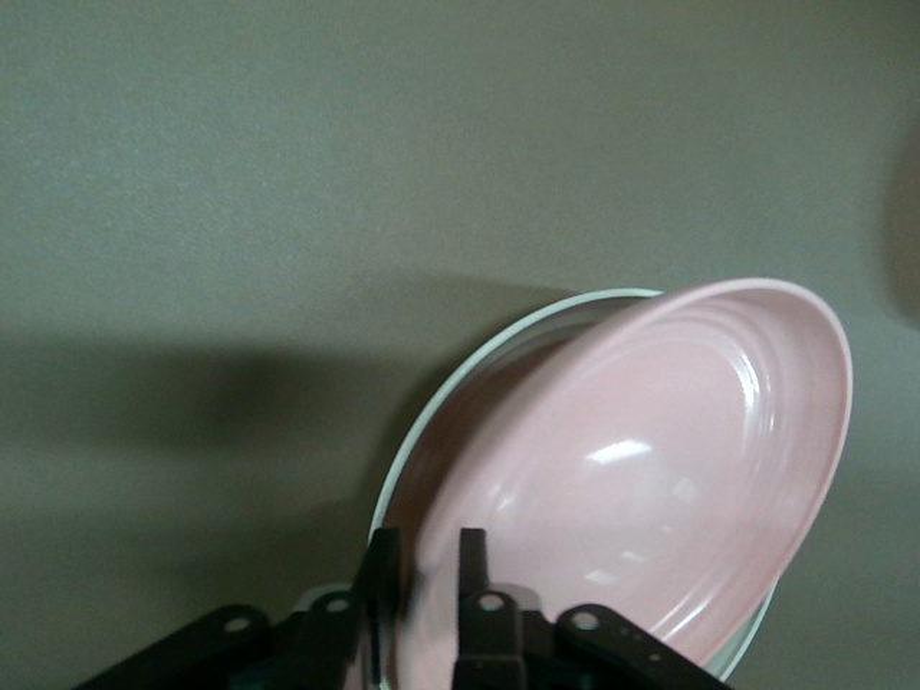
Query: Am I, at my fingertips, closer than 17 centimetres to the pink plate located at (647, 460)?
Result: yep
